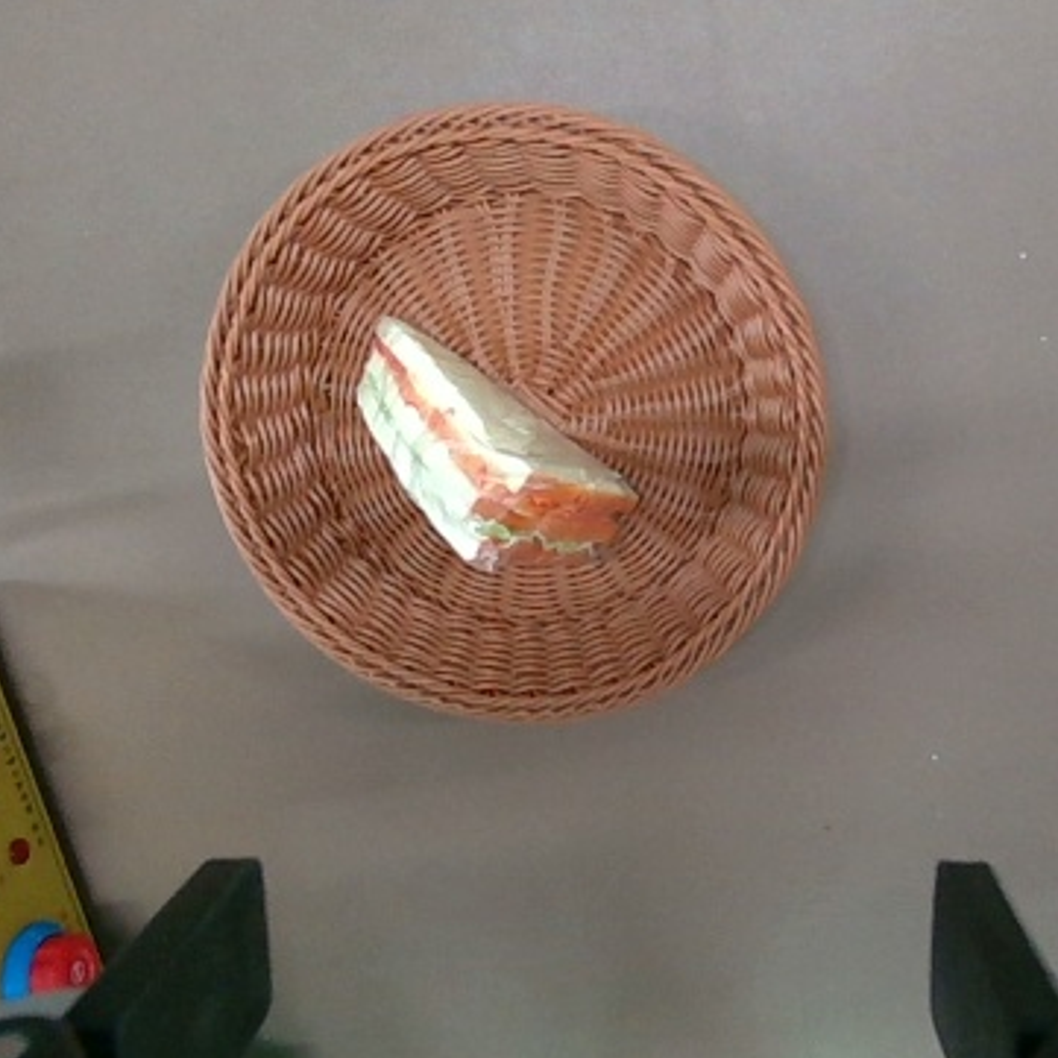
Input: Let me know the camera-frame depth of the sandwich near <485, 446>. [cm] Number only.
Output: 47.5
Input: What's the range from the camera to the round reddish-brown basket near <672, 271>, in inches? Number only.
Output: 21.8
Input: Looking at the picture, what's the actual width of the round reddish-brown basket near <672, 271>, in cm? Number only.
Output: 29.2
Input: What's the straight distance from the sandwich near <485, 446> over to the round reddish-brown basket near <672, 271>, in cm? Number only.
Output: 14.3
